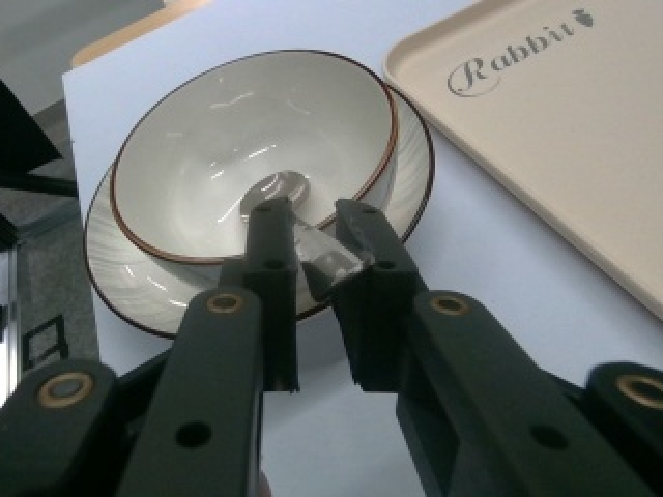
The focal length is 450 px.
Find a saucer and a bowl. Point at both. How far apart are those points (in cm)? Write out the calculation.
Saucer: at (146, 284), depth ~ 21.1 cm
Bowl: at (289, 108), depth ~ 21.5 cm
Offset in the image plane ~ 10.7 cm
Depth offset = 21.5 - 21.1 = 0.4 cm
Total distance = sqrt(offset in the image plane**2 + depth offset**2) = sqrt(10.7**2 + 0.4**2) = 10.7 cm
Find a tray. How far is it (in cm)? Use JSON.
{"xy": [566, 88], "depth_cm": 24.4}
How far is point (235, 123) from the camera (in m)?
0.220
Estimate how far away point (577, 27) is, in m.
0.271
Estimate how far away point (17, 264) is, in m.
1.340
